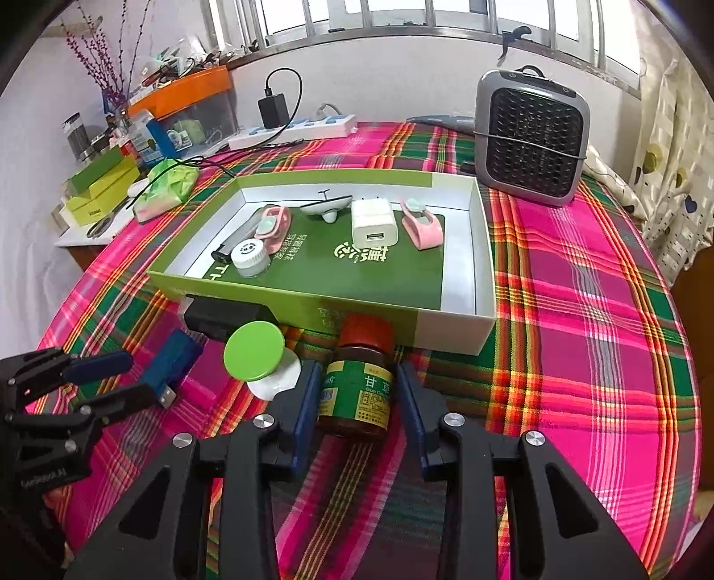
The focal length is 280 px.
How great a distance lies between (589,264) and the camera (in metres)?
0.17

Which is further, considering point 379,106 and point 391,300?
point 379,106

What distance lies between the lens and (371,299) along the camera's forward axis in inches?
6.78

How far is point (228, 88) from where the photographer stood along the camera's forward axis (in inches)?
20.13

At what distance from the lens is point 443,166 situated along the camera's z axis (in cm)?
28.4

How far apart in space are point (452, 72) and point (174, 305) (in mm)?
651

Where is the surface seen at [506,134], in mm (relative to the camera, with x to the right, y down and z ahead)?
(140, -153, 191)

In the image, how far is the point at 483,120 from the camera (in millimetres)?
197

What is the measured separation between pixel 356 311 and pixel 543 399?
0.370ft

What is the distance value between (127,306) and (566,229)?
0.44m

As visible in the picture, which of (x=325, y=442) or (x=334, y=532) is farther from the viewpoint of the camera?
(x=325, y=442)

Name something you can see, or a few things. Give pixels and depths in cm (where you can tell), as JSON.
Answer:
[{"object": "green-topped knob", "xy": [255, 353], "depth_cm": 12.4}, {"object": "white charger", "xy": [374, 223], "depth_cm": 18.9}, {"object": "brown medicine bottle", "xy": [359, 386], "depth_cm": 10.8}, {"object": "green box", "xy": [484, 277]}]

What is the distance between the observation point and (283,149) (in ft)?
1.34

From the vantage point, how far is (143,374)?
0.13 m

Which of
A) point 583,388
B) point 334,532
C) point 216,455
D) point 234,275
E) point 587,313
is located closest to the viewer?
point 216,455

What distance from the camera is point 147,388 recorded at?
12.2 cm

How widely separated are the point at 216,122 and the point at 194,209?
44.4cm

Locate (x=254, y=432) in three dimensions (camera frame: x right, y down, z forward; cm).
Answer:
(-3.0, 3.9, 7.1)
